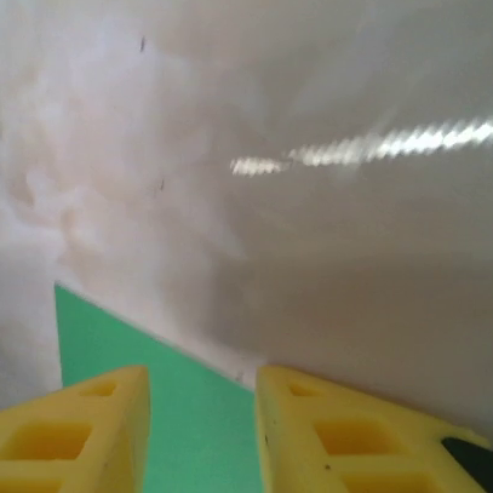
<question>Based on the wrist camera, what up or down move of the end effector aligns it with the green paper at pixel (x=202, y=429)? Reply in plain English.</question>
<answer>In the tool frame, the up-or-down offset from the tool line to the green paper at pixel (x=202, y=429) is 2.0 cm down.</answer>
<question>In the approach direction, what's the distance between the fingertips and the green paper at pixel (x=202, y=429)? Reply in plain English.</question>
<answer>The forward distance from the fingertips along the gripper's axis to the green paper at pixel (x=202, y=429) is 0.7 cm.</answer>
